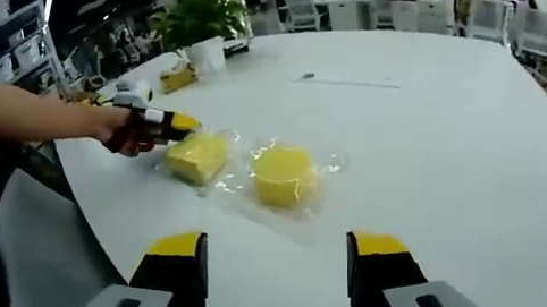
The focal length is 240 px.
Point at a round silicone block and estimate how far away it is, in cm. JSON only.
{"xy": [284, 175], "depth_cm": 27.7}
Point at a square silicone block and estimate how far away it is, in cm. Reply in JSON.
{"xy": [198, 158], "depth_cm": 34.3}
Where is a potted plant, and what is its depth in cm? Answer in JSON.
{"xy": [198, 26], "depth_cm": 75.6}
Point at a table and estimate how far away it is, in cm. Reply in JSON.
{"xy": [456, 156], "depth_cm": 27.2}
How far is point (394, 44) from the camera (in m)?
0.743
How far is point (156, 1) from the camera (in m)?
4.634
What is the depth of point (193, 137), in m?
0.394
